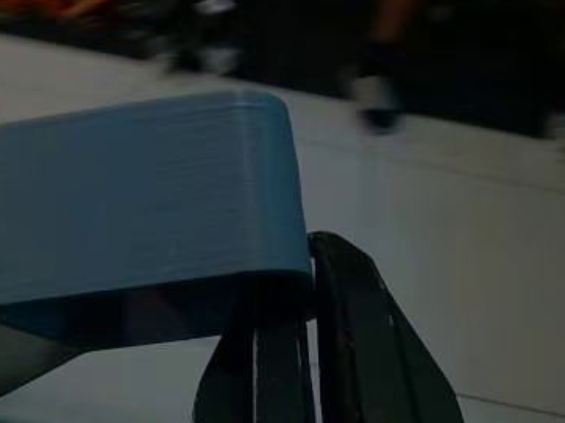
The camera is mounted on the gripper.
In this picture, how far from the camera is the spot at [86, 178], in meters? The spot at [86, 178] sits about 0.089 m away.
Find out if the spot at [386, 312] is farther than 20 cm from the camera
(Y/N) N
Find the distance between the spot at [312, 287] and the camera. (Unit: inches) The spot at [312, 287] sits about 3.3 in away.
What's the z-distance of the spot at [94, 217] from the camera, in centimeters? Around 8.5 cm.
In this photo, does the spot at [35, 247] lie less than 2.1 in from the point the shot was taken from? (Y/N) N
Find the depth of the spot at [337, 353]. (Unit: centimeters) Around 7.6 cm.
